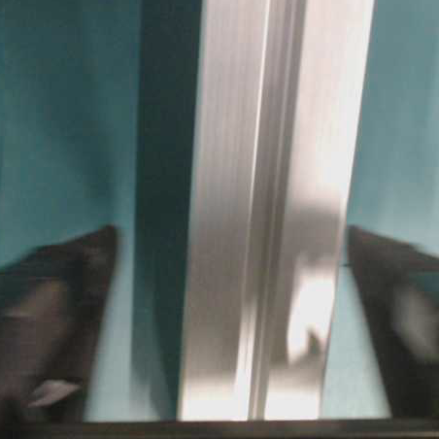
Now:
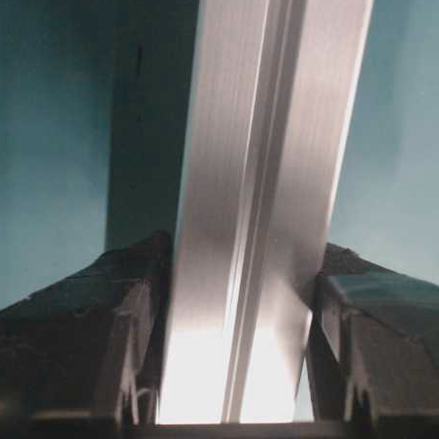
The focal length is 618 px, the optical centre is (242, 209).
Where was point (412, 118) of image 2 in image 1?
out of view
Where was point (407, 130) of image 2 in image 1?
out of view
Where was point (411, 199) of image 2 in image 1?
out of view
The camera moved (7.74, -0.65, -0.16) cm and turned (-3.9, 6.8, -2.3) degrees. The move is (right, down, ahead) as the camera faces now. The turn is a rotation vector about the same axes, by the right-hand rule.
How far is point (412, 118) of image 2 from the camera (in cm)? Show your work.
Same point in image 1: out of view, so can't triangulate
Estimated depth ≈ 17.2 cm
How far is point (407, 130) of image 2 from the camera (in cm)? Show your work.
Same point in image 1: out of view, so can't triangulate
Estimated depth ≈ 17.3 cm
